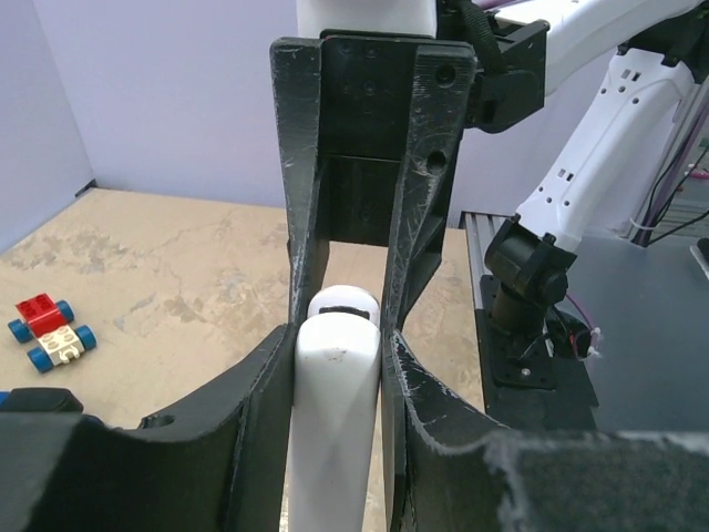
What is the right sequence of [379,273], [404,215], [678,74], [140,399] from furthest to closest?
[379,273] → [140,399] → [678,74] → [404,215]

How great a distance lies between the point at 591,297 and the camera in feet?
2.027

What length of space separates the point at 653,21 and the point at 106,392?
0.612 meters

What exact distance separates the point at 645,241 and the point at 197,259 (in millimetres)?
740

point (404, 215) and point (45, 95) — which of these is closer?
point (404, 215)

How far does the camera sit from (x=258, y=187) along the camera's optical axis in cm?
81.5

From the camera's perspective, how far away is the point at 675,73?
382 mm

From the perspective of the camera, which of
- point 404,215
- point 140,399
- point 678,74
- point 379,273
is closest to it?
point 404,215

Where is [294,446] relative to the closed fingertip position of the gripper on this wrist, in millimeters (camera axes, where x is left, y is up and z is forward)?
(14, -34, -6)

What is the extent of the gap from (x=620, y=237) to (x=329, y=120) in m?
0.740

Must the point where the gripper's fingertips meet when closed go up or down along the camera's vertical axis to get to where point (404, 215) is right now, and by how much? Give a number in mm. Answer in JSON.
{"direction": "up", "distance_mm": 46}

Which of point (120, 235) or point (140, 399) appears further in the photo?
point (120, 235)

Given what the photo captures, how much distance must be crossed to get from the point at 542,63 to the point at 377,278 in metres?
0.401

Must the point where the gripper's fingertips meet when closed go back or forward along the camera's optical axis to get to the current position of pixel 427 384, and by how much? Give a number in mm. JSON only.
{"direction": "back", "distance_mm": 53}

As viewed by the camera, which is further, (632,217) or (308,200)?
(632,217)

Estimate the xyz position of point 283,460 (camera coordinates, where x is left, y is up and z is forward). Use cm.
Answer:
(2.0, -4.8, 10.8)

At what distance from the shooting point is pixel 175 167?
2.689 ft

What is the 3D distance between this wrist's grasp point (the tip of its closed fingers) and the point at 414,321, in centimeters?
43.2

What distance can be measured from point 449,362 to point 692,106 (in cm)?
51.7

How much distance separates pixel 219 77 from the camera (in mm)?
712

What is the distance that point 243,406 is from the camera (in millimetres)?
81

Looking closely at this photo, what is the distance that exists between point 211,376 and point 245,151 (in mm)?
448

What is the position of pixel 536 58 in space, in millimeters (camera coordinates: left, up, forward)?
(-114, 138, 280)

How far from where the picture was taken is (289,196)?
17.7 cm

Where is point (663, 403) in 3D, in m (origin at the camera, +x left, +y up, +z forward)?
(-0.333, -0.149, 0.472)

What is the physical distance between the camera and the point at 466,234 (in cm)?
75.2

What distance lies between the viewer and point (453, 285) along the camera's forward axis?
25.12 inches
